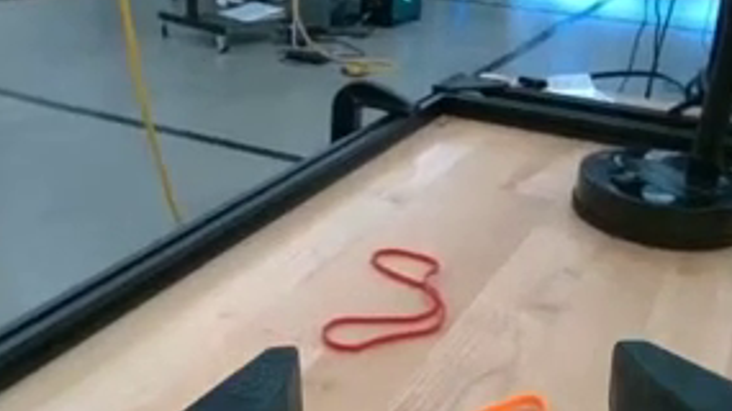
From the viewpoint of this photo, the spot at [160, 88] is 4.103 meters away.
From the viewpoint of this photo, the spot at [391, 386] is 0.400 meters away.
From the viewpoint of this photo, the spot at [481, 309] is 0.469 meters away.
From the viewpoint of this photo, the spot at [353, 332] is 0.443 meters away.
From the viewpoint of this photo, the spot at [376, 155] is 0.698 meters away.
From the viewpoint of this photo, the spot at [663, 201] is 0.557 meters away.
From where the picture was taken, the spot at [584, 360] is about 0.425 meters away.
